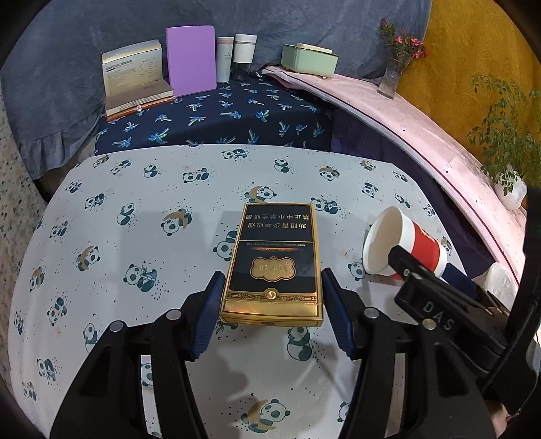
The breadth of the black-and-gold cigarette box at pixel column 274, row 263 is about 0.053 m.
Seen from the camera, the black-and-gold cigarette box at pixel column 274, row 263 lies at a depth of 0.121 m.
